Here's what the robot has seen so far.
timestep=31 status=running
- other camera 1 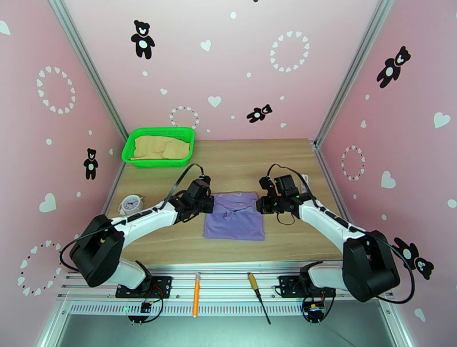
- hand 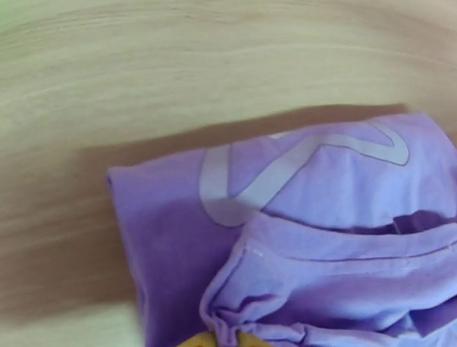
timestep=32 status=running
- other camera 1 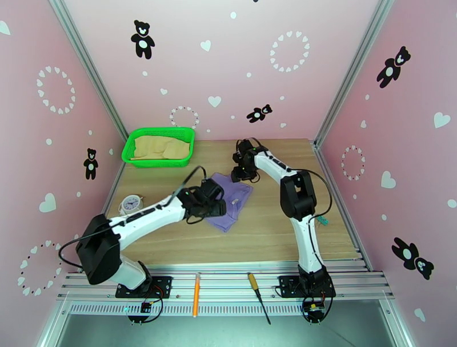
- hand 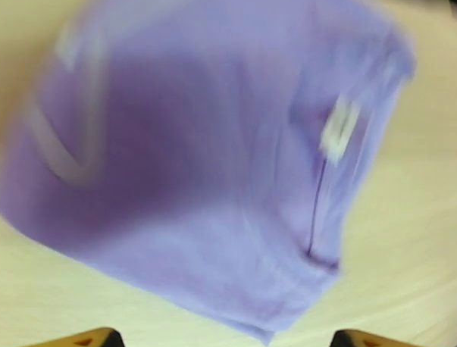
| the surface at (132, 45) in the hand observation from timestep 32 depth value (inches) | 7.1 |
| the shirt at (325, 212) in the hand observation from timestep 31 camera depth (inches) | 5.8 |
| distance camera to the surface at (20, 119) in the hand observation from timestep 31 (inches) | 6.1 |
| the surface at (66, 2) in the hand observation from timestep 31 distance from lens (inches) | 7.1 |
